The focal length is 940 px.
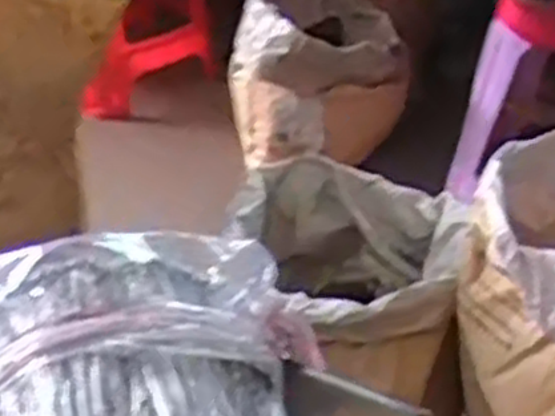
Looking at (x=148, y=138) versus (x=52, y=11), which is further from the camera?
(x=148, y=138)

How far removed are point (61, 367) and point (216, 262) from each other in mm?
135

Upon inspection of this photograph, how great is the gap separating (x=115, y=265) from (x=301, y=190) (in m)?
0.66

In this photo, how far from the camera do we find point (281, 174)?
1.22m

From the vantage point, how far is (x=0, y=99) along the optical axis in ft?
3.72

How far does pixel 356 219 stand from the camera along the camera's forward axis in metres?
1.23

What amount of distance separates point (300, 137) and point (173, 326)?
141.0 centimetres

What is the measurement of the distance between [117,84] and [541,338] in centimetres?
145.8

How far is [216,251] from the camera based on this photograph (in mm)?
634

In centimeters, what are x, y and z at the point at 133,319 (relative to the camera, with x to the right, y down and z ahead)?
(-8.6, 6.7, 56.6)

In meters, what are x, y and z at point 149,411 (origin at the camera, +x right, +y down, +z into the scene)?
(-0.069, 0.111, 0.513)

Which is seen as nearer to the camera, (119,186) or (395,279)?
(395,279)

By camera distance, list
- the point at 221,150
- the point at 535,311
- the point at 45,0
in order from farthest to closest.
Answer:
1. the point at 221,150
2. the point at 45,0
3. the point at 535,311

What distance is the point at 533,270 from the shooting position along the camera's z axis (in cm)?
83.7

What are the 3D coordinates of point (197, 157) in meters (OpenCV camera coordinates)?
(-0.177, -0.112, 2.115)

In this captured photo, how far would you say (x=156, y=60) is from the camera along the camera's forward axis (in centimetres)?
207.2

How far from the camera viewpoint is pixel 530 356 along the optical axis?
0.86m

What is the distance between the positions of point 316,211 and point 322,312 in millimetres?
309

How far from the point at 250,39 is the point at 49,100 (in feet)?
2.60

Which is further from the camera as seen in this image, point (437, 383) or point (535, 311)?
point (437, 383)

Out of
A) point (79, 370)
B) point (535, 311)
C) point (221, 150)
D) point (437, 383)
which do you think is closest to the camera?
point (79, 370)

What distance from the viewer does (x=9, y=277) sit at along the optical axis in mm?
595

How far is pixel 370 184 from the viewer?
1.26m
